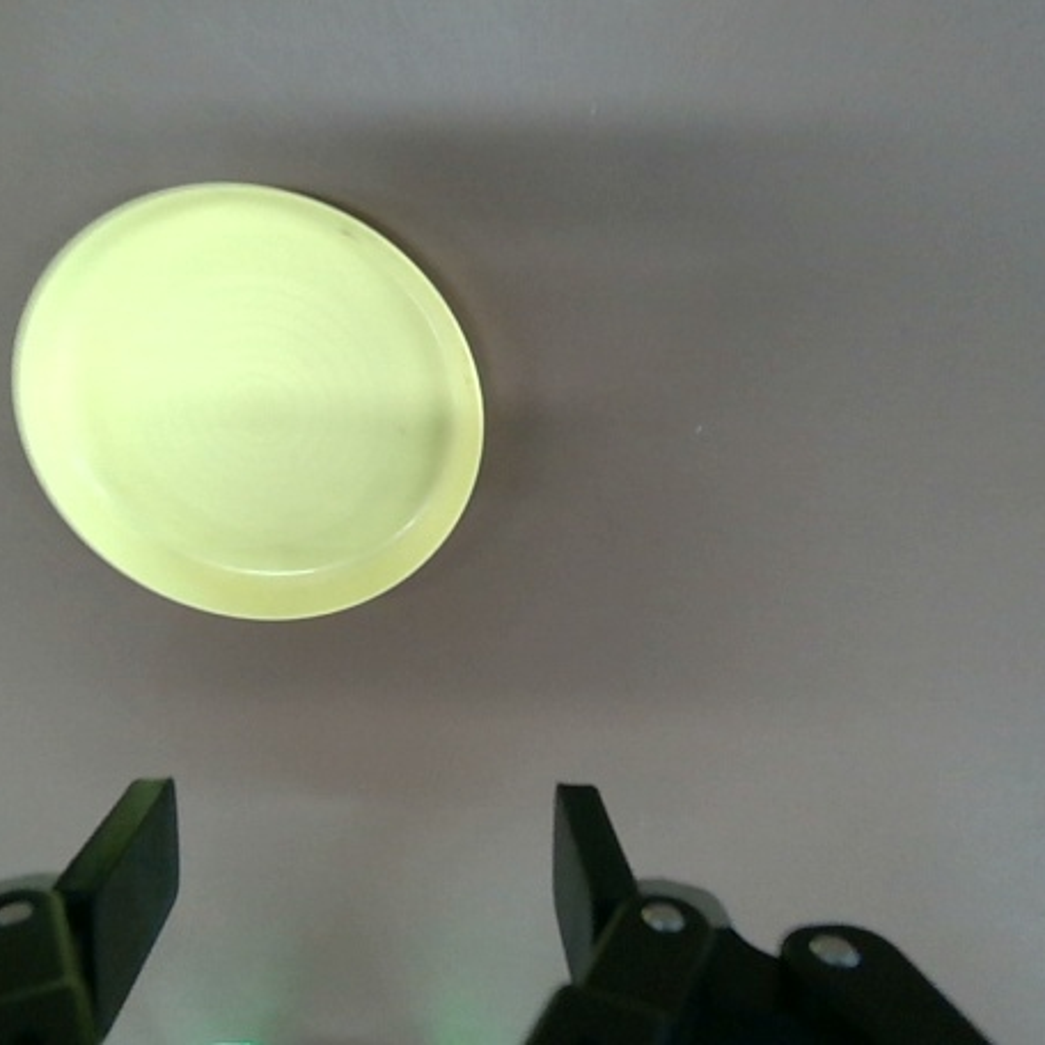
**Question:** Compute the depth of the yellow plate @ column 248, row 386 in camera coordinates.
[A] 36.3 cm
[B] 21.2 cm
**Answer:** A

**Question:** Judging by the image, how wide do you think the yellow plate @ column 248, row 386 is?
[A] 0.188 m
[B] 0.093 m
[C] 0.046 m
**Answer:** A

